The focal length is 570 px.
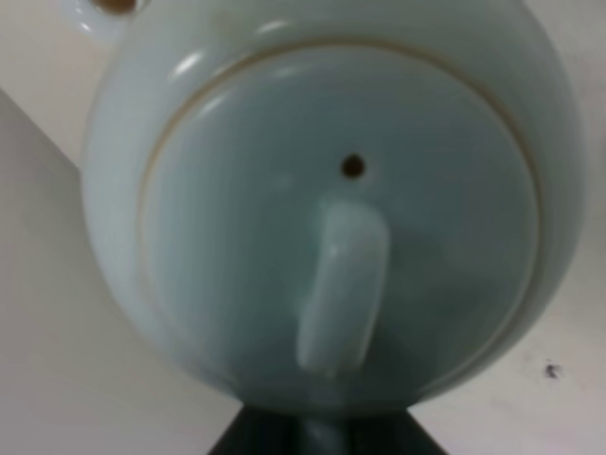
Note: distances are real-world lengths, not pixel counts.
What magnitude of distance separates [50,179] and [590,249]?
14.02 inches

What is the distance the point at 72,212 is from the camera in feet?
1.367

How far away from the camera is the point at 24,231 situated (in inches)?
15.69

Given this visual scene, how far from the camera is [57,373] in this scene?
384 mm

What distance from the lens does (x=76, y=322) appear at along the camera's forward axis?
39.8 centimetres

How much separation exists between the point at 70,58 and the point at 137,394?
22.5 cm

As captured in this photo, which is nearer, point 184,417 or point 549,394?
point 549,394

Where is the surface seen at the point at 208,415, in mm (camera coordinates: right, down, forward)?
(-72, 134, 421)

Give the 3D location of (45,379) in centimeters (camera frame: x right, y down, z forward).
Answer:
(-17.2, 9.7, 38.0)

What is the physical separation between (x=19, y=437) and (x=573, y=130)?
14.04 inches

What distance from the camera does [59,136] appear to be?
38.5 centimetres

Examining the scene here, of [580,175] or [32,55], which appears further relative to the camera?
[32,55]

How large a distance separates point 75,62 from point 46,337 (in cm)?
18.4

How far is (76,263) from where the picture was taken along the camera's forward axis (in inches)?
16.07

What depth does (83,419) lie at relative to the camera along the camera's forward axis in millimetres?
384

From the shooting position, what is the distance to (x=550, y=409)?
275 mm

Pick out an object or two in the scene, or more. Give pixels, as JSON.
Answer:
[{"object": "blue porcelain teapot", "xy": [332, 219]}]

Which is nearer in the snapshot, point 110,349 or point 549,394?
point 549,394
